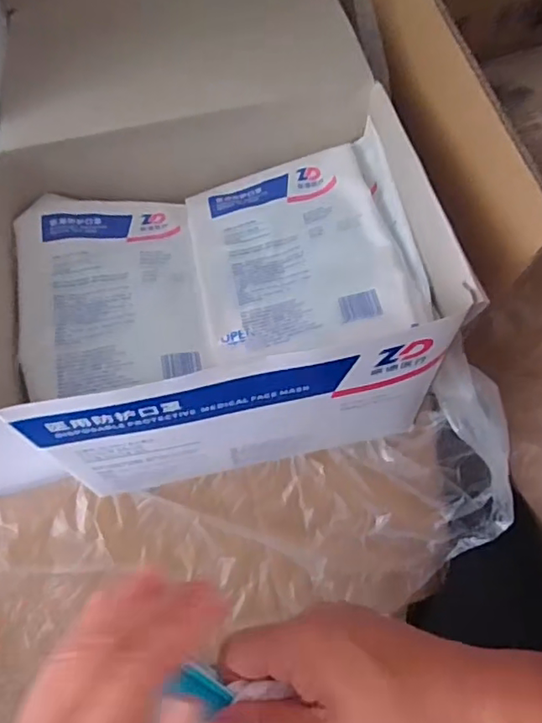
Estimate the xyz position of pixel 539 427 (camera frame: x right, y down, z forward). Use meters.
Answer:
(0.261, 0.064, 0.556)

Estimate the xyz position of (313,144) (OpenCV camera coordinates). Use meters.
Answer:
(0.032, -0.164, 0.431)

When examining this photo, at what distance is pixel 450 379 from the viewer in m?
0.422

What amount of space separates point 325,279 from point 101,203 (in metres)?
0.177

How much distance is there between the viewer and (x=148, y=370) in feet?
1.162

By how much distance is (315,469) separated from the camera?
1.545ft

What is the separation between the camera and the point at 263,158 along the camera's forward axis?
43.1 cm

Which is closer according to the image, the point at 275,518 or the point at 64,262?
the point at 64,262

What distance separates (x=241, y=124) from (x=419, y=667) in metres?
0.368

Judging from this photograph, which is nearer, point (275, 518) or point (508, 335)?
point (275, 518)

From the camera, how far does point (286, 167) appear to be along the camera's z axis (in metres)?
0.425

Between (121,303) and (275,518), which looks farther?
(275,518)

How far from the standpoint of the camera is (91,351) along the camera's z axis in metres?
0.360

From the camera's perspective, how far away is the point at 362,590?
1.677 ft

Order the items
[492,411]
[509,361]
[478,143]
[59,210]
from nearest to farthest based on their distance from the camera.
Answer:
1. [478,143]
2. [59,210]
3. [492,411]
4. [509,361]

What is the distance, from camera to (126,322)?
37.1cm

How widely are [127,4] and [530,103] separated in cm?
40.3

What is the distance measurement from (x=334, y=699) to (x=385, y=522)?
0.260m

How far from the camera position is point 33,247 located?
38.5cm

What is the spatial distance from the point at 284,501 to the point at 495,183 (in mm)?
289

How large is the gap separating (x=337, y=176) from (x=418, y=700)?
0.326 meters

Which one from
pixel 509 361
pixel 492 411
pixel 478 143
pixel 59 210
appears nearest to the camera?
pixel 478 143

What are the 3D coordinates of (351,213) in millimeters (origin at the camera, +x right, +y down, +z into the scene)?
(56, -102, 393)
